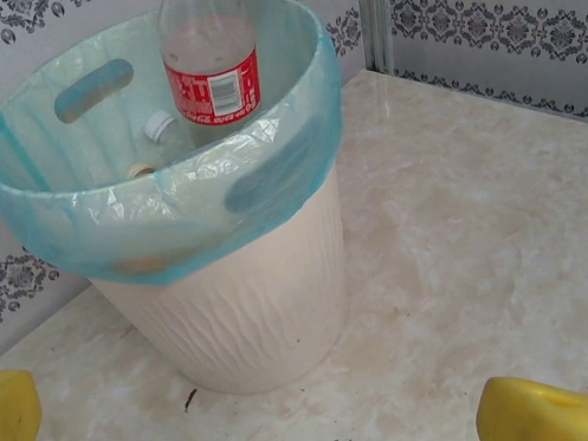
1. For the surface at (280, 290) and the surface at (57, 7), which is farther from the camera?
the surface at (57, 7)
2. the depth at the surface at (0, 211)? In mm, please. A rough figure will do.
about 275 millimeters
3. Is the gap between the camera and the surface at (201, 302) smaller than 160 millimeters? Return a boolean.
false
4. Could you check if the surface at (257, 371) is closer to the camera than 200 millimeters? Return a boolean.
false
